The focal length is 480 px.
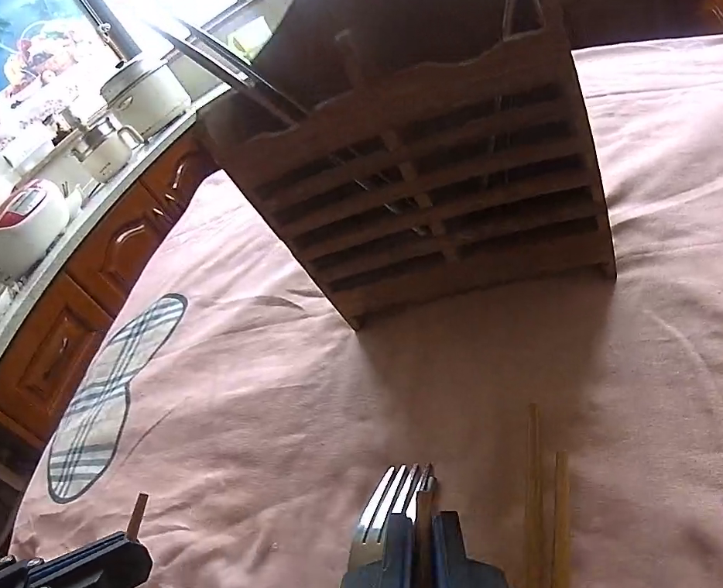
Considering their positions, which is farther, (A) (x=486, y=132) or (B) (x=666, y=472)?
(A) (x=486, y=132)

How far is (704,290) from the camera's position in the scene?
165 mm

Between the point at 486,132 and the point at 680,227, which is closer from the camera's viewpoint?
the point at 486,132

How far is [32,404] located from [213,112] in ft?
3.222

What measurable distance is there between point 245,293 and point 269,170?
0.532 ft

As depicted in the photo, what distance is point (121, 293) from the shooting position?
1.132 metres

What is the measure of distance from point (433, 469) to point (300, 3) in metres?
0.219

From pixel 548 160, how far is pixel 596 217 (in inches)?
1.35

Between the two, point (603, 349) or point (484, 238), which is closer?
point (603, 349)

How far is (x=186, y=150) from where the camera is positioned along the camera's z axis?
55.34 inches

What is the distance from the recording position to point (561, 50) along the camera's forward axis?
0.139 metres

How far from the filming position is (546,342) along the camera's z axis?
0.187m

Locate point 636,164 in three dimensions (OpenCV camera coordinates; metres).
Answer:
(0.159, -0.086, 0.246)

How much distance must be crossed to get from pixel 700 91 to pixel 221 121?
33.6 cm

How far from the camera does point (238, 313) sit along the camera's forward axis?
32.8 centimetres

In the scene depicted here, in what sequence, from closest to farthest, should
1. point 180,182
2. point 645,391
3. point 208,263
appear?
1. point 645,391
2. point 208,263
3. point 180,182

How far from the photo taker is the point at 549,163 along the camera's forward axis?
0.171m

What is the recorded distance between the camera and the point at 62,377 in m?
0.941

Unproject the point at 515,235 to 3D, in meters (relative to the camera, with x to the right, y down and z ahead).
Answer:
(0.066, -0.027, 0.200)

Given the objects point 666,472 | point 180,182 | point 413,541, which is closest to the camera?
point 413,541

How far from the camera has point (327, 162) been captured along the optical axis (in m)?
0.191

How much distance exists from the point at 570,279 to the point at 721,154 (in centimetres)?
14.3

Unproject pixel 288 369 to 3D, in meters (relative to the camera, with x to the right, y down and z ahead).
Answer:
(-0.040, 0.040, 0.256)
